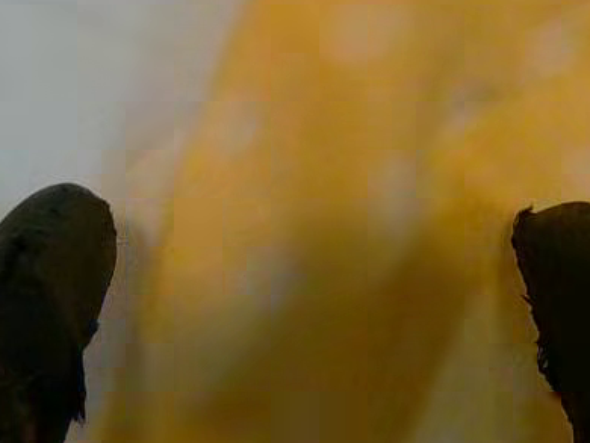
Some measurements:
- sensor-to-spot at pixel x=135, y=0 distance: 11.7 cm
- the spot at pixel x=527, y=192 depth from viewpoint: 11.1 cm
- the spot at pixel x=365, y=253 depth value: 10.4 cm
- lens-to-spot at pixel x=336, y=164 distance: 10.6 cm
- the spot at pixel x=336, y=164 / the spot at pixel x=242, y=89 distance: 2.3 cm
